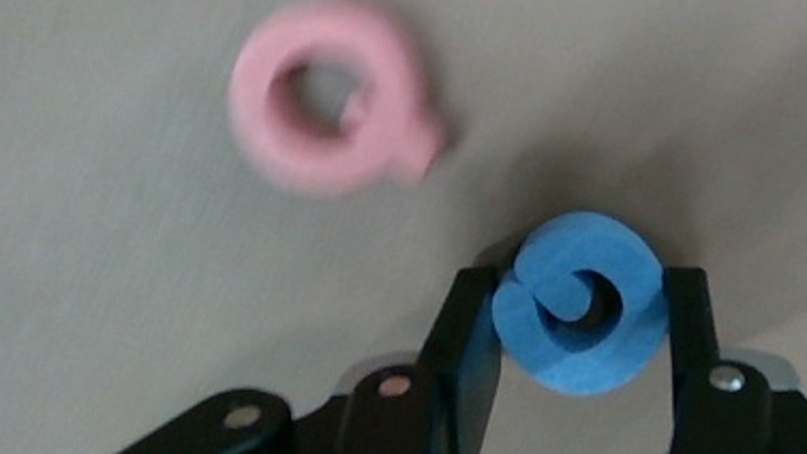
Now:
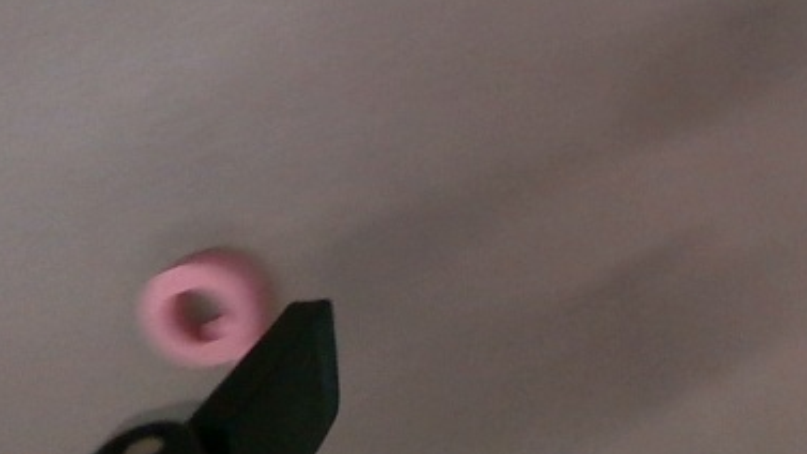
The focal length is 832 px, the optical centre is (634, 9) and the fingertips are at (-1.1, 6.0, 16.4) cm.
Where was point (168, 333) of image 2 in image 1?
[275, 133]
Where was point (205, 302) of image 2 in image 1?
[333, 81]
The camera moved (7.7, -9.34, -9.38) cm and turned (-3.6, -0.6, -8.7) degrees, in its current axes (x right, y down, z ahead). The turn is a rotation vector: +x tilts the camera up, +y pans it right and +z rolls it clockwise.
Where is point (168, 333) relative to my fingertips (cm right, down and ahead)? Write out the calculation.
Same point in image 1: (275, 133)
Lens distortion: small
With the camera's turn undone = (275, 133) rotated by (3.6, 0.6, 8.7) degrees = (277, 25)
Disparity in y = 25 − 333 = -308 px
Pixels from centre = 25 − 9 = 16 px
Depth = (focal length × move down − pixels from centre × move ahead) / disparity = (832 × (-9.34) − 16 × (-9.38)) / (-308) = (-7770.88 − (-150.08)) / (-308) = -7620.8 / (-308) = 24.7 cm
Right of the camera ≈ -14.0 cm
Down from the camera ≈ 9.7 cm
Offset = (right, down, depth) − fingertips = (-14.0, 9.7, 24.7) − (-1.1, 6.0, 16.4) = (-12.9, 3.7, 8.3) cm
Between the fingers? no
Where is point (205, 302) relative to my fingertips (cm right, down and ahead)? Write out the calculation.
Same point in image 1: (333, 81)
Lens distortion: small
With the camera's turn undone = (333, 81) rotated by (3.6, 0.6, 8.7) degrees = (340, -17)
Disparity in y = -17 − 302 = -319 px
Pixels from centre = -17 − 9 = -26 px
Depth = (focal length × move down − pixels from centre × move ahead) / disparity = (832 × (-9.34) − (-26) × (-9.38)) / (-319) = (-7770.88 − 243.88) / (-319) = -8014.76 / (-319) = 25.1 cm
Right of the camera ≈ -13.1 cm
Down from the camera ≈ 8.9 cm
Offset = (right, down, depth) − fingertips = (-13.1, 8.9, 25.1) − (-1.1, 6.0, 16.4) = (-12.0, 2.9, 8.7) cm
Between the fingers? no
